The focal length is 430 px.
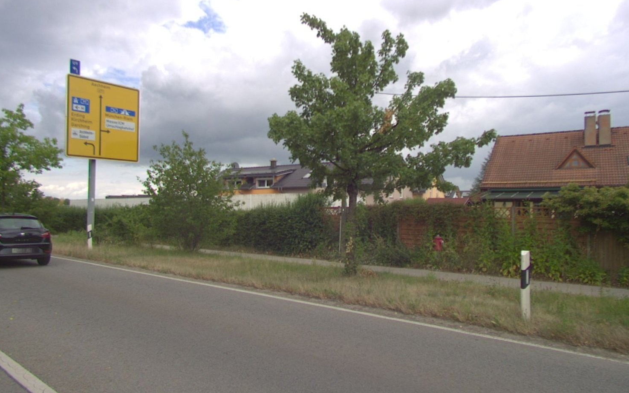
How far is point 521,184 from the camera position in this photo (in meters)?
28.7

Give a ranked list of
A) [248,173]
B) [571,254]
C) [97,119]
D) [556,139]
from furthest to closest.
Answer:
[248,173]
[556,139]
[97,119]
[571,254]

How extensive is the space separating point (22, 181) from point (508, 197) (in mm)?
31320

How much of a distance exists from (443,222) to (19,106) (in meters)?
24.6

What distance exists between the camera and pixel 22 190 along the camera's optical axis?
22.4m

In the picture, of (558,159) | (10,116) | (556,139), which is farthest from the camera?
(556,139)

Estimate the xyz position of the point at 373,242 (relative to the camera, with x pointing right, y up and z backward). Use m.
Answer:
(2.20, -1.65, -15.77)

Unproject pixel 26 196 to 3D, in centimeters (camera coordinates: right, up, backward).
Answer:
(-1558, 1, -2261)

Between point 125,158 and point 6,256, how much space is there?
1139 cm

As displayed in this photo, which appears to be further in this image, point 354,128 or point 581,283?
point 581,283

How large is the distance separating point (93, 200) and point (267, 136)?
85.1 ft

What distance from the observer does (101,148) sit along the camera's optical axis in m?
19.5

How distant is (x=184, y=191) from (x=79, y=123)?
349 inches

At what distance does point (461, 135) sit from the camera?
9.07 metres

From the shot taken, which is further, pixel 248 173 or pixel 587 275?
pixel 248 173

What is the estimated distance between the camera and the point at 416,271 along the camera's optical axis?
503 inches

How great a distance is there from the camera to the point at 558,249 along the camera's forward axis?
38.1 ft

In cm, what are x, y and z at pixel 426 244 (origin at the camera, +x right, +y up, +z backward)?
(372, -156, -1428)

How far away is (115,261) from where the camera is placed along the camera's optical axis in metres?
12.0

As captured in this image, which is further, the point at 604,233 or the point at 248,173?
the point at 248,173

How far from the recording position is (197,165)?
13.3 meters

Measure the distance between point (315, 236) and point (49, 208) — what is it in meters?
15.7

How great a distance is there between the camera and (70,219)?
30.8m
